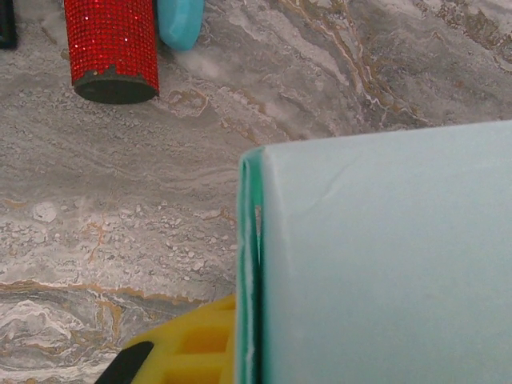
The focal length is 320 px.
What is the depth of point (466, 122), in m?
0.24
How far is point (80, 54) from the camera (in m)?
0.14
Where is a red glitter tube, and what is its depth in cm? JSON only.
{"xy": [110, 32], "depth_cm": 13.7}
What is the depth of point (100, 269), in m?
0.16
